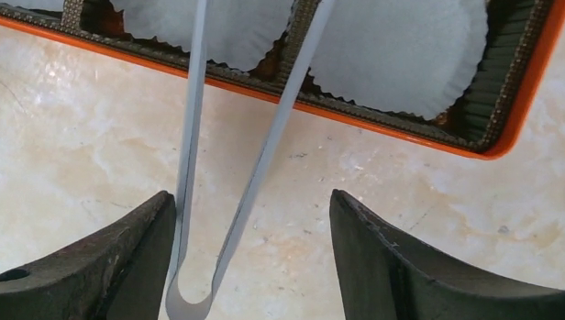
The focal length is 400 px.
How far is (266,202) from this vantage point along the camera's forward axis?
9.77 inches

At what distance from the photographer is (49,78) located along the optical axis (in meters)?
0.225

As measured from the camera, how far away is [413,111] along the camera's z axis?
0.735 ft

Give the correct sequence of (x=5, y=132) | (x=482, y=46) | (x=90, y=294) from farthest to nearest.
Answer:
(x=5, y=132)
(x=482, y=46)
(x=90, y=294)

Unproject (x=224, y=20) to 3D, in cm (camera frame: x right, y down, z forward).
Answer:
(-3.2, -7.7, 21.5)

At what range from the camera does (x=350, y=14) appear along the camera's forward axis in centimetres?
21.8

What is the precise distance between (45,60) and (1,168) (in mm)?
75

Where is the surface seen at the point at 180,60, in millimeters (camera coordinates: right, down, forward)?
(-49, -48, 186)

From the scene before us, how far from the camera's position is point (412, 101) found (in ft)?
0.739

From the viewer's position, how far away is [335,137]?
0.240 m

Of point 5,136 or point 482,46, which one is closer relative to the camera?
point 482,46

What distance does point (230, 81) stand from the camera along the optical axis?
0.599ft

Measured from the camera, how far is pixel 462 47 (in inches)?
8.63

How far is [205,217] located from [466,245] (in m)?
0.167

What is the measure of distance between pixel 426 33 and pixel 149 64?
15.1cm

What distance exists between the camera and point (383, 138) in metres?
0.241

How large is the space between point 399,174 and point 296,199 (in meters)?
0.065

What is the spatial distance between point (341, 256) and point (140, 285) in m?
0.064

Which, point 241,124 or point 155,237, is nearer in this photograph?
point 155,237

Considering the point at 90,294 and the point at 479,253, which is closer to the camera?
the point at 90,294

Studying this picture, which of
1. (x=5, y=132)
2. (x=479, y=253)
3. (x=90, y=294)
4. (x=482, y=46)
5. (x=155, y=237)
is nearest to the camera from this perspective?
(x=90, y=294)

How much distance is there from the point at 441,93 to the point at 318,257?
124 mm

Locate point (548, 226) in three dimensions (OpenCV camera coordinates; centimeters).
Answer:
(16.8, 4.1, 25.8)
